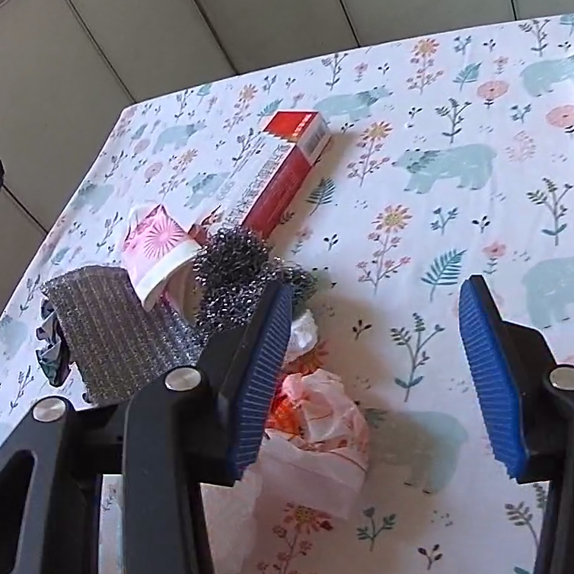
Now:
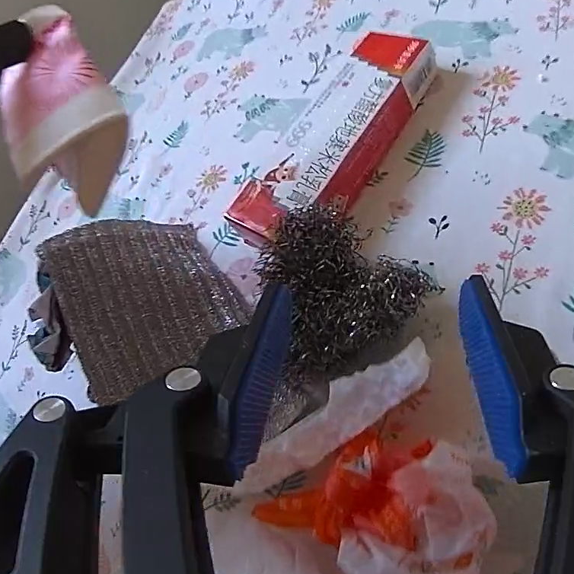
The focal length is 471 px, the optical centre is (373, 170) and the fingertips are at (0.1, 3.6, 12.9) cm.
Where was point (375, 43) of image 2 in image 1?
[280, 120]
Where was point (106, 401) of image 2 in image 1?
[105, 402]
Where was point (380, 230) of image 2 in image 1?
[289, 252]
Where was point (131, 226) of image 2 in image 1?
[112, 270]
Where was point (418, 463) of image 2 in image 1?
[300, 376]
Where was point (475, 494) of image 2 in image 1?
[345, 398]
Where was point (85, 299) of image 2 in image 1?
[80, 320]
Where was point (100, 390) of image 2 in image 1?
[99, 394]
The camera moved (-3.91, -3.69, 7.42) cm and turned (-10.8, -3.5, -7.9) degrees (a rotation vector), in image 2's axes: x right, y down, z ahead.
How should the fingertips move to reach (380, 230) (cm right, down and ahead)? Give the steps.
Same point in image 1: (289, 252)
Lens distortion: small
Without the rotation = (289, 252) rotated by (10.8, 3.5, 7.9) degrees = (315, 152)
Disparity in y = 152 - 230 = -78 px
Pixels from centre = 152 - 170 = -18 px
Depth = (focal length * move down - pixels from centre * move ahead) / disparity = (471 * (-3.69) - (-18) * 7.42) / (-78) = (-1737.99 - (-133.56)) / (-78) = -1604.43 / (-78) = 20.6 cm
Right of the camera = (x - centre x) * depth / focal length = (380 - 373) * 20.6 / 471 = 0.3 cm
Down from the camera = (y - centre y) * depth / focal length = (230 - 170) * 20.6 / 471 = 2.6 cm
From the fingertips = (right, down, depth) - fingertips = (0.3, 2.6, 20.6) - (0.1, 3.6, 12.9) = (0.2, -1.0, 7.7) cm
Is that point where the fingertips would close? no
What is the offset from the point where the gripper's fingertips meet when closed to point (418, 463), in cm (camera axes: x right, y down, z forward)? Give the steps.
Same point in image 1: (300, 376)
Lens distortion: too large to triangulate
Depth by eye ~ 11.6 cm
Right of the camera ~ 1.3 cm
Down from the camera ~ 8.4 cm
From the fingertips = (right, down, depth) - fingertips = (1.3, 8.4, 11.6) - (0.1, 3.6, 12.9) = (1.2, 4.8, -1.3) cm
Is that point where the fingertips would close? no
